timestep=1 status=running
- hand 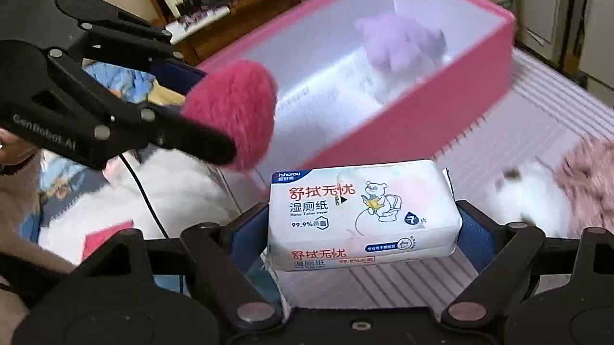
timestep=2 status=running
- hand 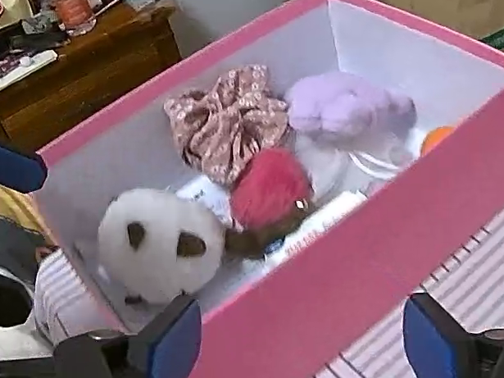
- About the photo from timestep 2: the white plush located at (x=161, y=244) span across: 8 cm
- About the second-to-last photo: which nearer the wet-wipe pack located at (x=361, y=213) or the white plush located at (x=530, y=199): the wet-wipe pack
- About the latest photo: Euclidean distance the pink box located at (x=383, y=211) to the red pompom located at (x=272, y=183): 12 cm
